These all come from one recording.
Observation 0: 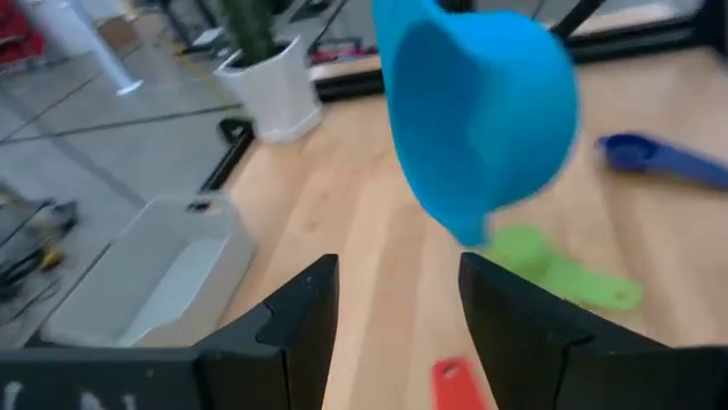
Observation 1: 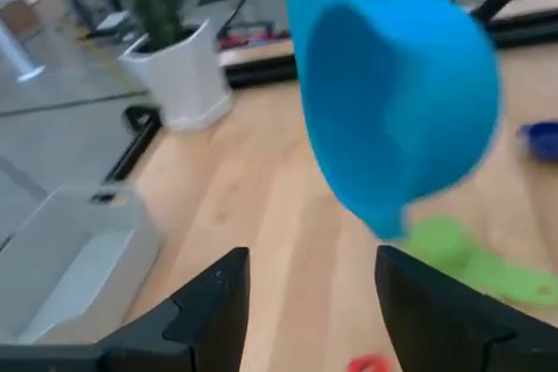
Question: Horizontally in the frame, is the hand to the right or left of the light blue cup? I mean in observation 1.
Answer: Left

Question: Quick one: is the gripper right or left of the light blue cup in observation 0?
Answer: Left

